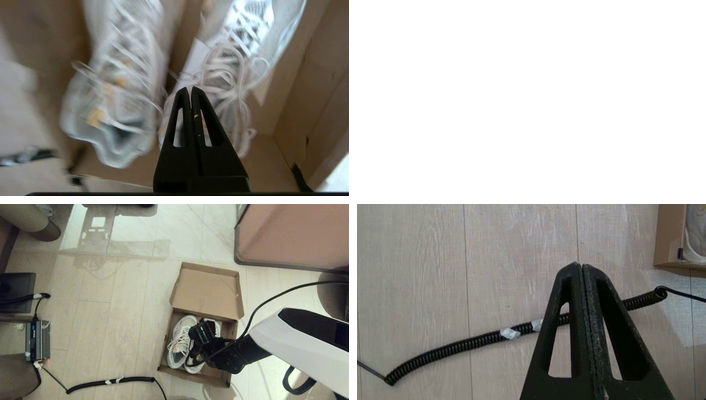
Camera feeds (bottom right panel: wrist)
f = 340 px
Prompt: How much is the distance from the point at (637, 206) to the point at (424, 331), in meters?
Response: 0.458 meters or so.

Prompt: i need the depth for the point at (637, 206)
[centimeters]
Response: That's 62.7 centimeters.

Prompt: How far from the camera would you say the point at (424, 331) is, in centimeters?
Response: 65.0 centimeters or so.

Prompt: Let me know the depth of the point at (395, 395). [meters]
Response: It's about 0.658 meters away.

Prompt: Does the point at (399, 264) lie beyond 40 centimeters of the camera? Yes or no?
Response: yes

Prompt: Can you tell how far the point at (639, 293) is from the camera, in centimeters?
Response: 63.0 centimeters, roughly.

